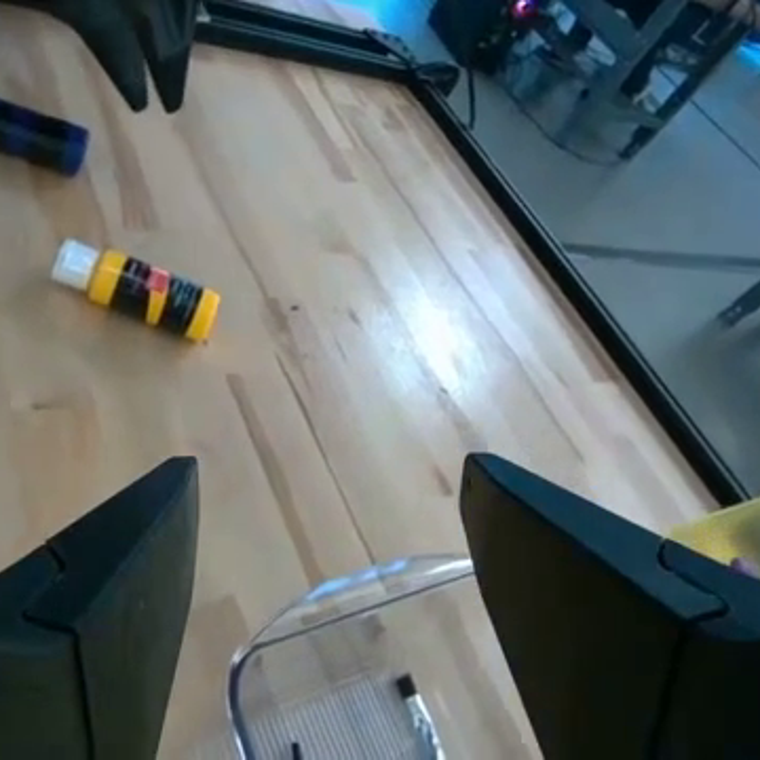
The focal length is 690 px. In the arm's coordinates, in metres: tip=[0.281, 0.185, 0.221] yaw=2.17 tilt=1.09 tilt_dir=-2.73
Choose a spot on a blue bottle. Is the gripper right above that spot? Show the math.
Blue bottle: at (13, 129)
Where the gripper would land: below the picture
Gap right in the picture ≈ -0.131 m
Gap up in the picture ≈ 0.370 m
Picture right, in the arm's axes = (cos(yaw), sin(yaw)) = (cos(2.17), sin(2.17)) = (-0.564, 0.826)
Picture up, in the arm's axes = (-sin(yaw), cos(yaw)) = (-0.826, -0.564)
Move = gap right · picture right + gap up · picture up = -0.131 · (-0.564, 0.826) + 0.370 · (-0.826, -0.564) = (-0.232, -0.317) m
New position = tip + move = (0.281, 0.185) + (-0.232, -0.317) = (0.049, -0.132) m
Length of the move = √((-0.232)² + (-0.317)²) = 0.393 m
Lined up (within 0.02 m)? 0.393 ≥ 0.02, so no
